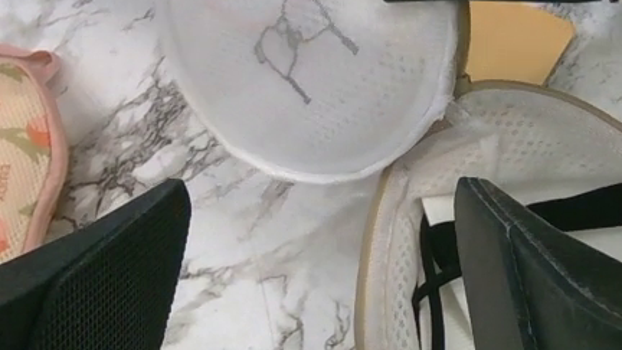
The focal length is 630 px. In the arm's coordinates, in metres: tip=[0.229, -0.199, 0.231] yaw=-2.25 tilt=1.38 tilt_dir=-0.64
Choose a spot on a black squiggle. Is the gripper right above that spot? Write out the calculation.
Black squiggle: at (301, 36)
Going straight down, the gripper lands at: (382, 295)
Gap right in the image ≈ -0.028 m
Gap up in the image ≈ 0.105 m
Image right, in the arm's axes = (cos(yaw), sin(yaw)) = (cos(-2.25), sin(-2.25)) = (-0.628, -0.778)
Image up, in the arm's axes = (-sin(yaw), cos(yaw)) = (0.778, -0.628)
Move = gap right · image right + gap up · image up = -0.028 · (-0.628, -0.778) + 0.105 · (0.778, -0.628) = (0.099, -0.044) m
New position = tip + move = (0.229, -0.199) + (0.099, -0.044) = (0.328, -0.243) m
Length of the move = √(0.099² + (-0.044)²) = 0.108 m
Lined up (within 0.02 m)? 0.108 ≥ 0.02, so no
